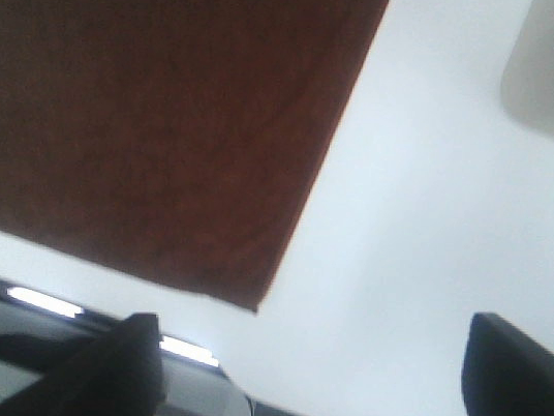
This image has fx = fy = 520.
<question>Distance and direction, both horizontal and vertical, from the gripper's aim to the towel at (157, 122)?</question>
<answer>Needs 11.0 cm left and 0.0 cm up to point at the towel at (157, 122).</answer>
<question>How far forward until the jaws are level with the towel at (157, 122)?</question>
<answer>That'd be 28.8 cm.</answer>
